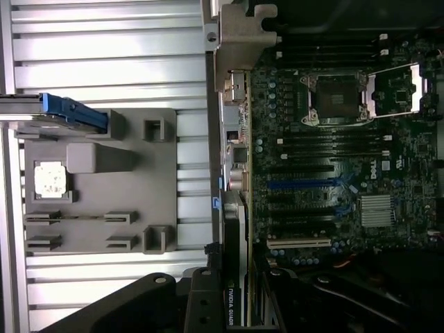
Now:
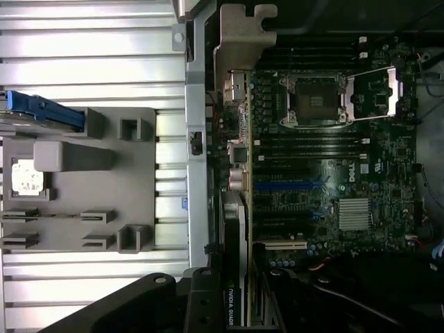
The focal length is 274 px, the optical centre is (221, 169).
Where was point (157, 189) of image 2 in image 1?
[178, 189]
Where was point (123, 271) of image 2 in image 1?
[145, 272]
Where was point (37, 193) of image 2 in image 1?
[59, 196]
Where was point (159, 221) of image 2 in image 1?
[181, 221]
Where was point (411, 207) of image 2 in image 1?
[432, 202]
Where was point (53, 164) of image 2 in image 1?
[87, 165]
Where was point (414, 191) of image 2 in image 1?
[436, 186]
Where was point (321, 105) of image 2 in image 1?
[342, 103]
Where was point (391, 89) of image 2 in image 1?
[414, 85]
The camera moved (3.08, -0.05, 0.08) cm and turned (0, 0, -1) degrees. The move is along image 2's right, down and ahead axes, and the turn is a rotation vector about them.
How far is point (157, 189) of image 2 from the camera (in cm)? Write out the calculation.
In image 1: (178, 189)
Lens distortion: small
Corrected for the turn = (178, 189) rotated by (0, 0, 1) degrees = (178, 188)
Shift in x = 178 − 157 = 21 px
Pixels from centre = 178 − 221 = -43 px
Depth = (focal length × move right − pixels from centre × move ahead) ÷ shift = (274 × 3.08 − (-43) × 0.08) ÷ 21 = (843.92 − (-3.44)) ÷ 21 = 847.36 ÷ 21 = 40.4 cm
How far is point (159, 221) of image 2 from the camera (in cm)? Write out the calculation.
In image 1: (181, 221)
Lens distortion: small
Corrected for the turn = (181, 221) rotated by (0, 0, 1) degrees = (180, 220)
Shift in x = 180 − 159 = 21 px
Pixels from centre = 180 − 221 = -41 px
Depth = (focal length × move right − pixels from centre × move ahead) ÷ shift = (274 × 3.08 − (-41) × 0.08) ÷ 21 = (843.92 − (-3.28)) ÷ 21 = 847.2 ÷ 21 = 40.3 cm
